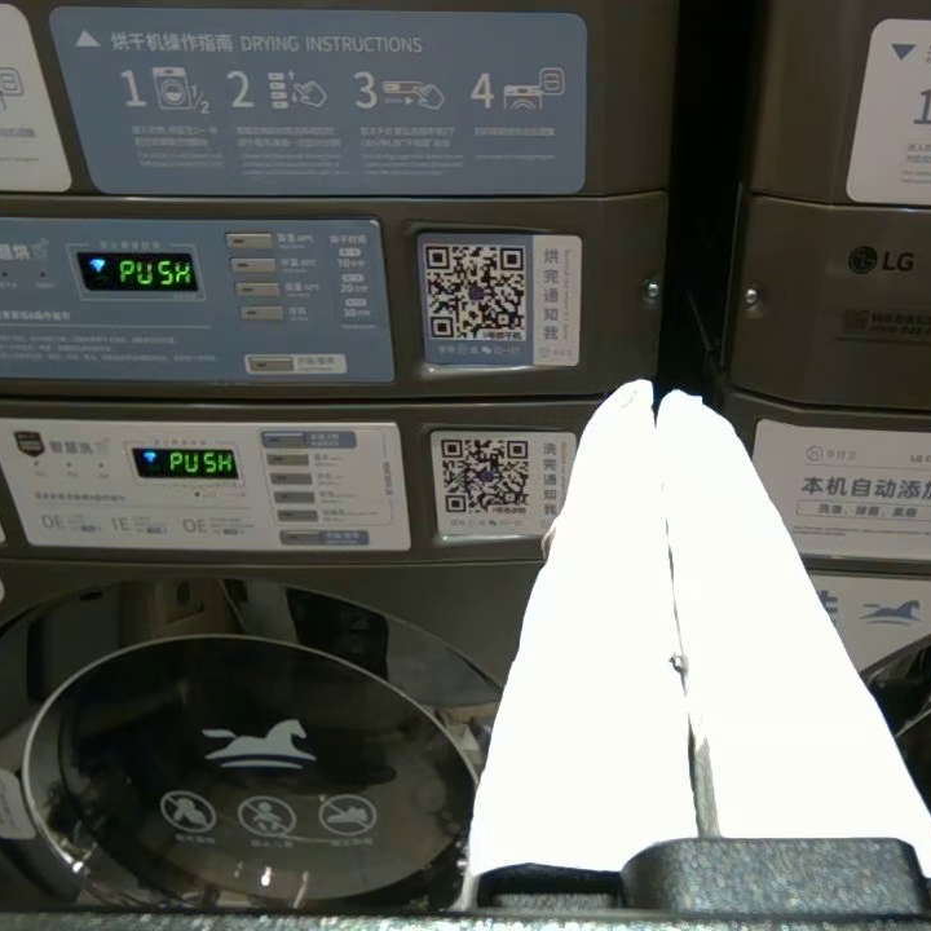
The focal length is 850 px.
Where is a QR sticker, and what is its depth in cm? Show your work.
Location: (470, 273)
Endpoints: (425, 291), (526, 292)
Span in the image = sqrt((526 - 425)**2 + (292 - 291)**2) = 101 px
Physical span ~ 6.3 cm
Depth = focal length * physical span / span in the image = 850 * 6.3 / 101 = 53.0 cm
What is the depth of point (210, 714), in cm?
75.6
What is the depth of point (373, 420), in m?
0.574
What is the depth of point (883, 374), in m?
0.550
